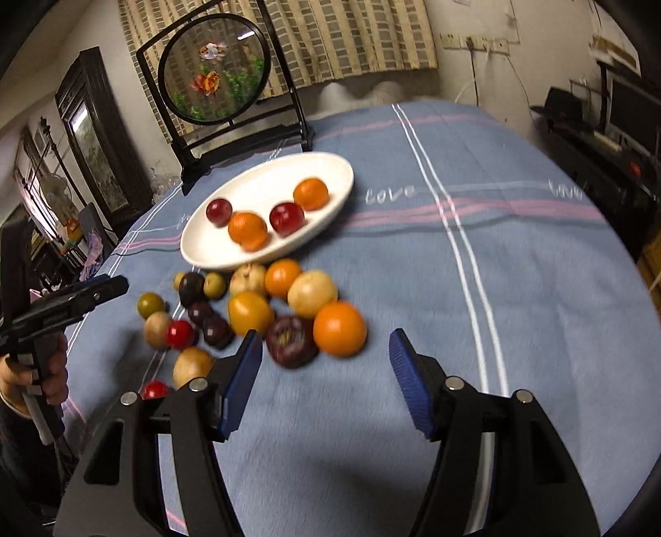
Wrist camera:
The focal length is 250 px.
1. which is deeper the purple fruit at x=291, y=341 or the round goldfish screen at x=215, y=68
the round goldfish screen
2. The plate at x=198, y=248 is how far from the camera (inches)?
roughly 12.7 inches
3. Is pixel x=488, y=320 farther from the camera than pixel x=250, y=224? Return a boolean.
false
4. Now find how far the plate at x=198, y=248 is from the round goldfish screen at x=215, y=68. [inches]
roughly 17.7 inches
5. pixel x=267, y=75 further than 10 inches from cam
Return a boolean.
true
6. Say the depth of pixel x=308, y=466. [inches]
roughly 4.9 inches
